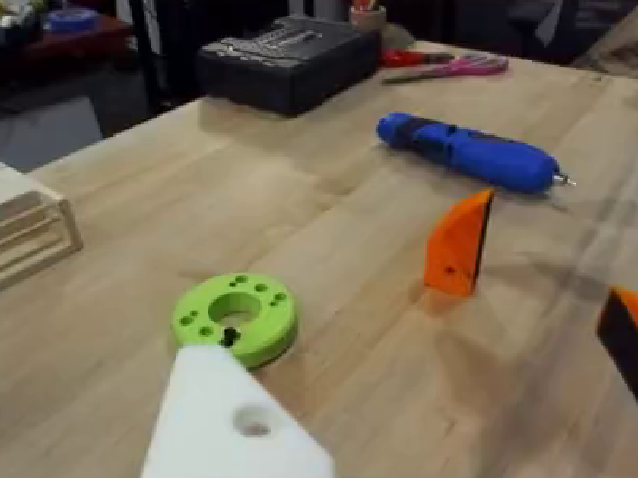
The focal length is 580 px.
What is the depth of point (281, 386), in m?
0.383
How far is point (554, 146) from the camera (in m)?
0.663
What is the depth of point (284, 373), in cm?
39.2
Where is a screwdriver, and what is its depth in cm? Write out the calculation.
Pixel: (505, 162)
Edges: (377, 131), (570, 179)
Size in the image = √((570 − 377)² + (179 − 131)²) = 199 px
True size ≈ 21.2 cm
Distance from the camera = focal length × true size / size in the image = 580 × 21.2 / 199 = 61.8 cm
